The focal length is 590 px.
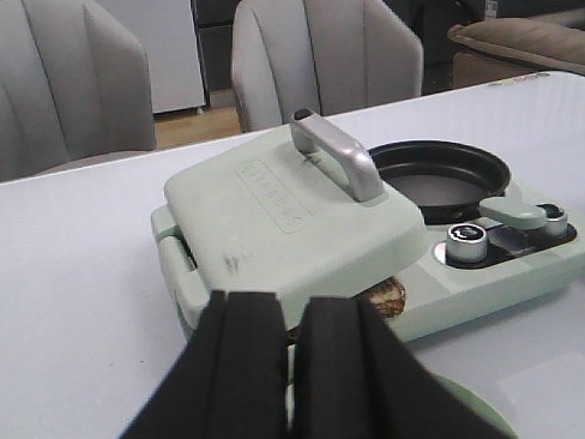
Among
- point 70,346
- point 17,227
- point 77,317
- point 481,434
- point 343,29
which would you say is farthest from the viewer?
point 343,29

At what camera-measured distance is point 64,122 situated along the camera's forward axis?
1.694 m

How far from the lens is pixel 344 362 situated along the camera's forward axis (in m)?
0.096

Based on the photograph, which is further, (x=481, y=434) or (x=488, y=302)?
(x=488, y=302)

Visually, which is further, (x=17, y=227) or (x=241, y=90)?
(x=241, y=90)

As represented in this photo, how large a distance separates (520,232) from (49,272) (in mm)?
477

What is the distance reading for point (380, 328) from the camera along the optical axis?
102mm

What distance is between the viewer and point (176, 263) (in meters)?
0.491

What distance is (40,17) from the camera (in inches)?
63.43

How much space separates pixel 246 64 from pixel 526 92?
2.020 feet

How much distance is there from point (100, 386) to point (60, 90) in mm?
1375

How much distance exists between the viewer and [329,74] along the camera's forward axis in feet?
4.854

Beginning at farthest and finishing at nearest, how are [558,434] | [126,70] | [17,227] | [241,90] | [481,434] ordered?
[126,70]
[241,90]
[17,227]
[558,434]
[481,434]

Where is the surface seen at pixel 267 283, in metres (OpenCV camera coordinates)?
(-0.017, 0.044, 0.409)

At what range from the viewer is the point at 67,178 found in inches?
33.94

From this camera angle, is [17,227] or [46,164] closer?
[17,227]

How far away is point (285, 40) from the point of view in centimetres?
142.6

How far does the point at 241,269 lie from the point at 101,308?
0.211 m

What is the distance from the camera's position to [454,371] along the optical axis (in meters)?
0.464

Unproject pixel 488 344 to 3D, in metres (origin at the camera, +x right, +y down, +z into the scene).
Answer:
(0.161, 0.103, 0.488)

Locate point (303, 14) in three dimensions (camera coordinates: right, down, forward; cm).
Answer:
(2.8, -50.9, 145.0)

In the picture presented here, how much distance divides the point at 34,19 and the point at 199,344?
1.759 meters

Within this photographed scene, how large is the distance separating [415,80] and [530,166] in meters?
0.695
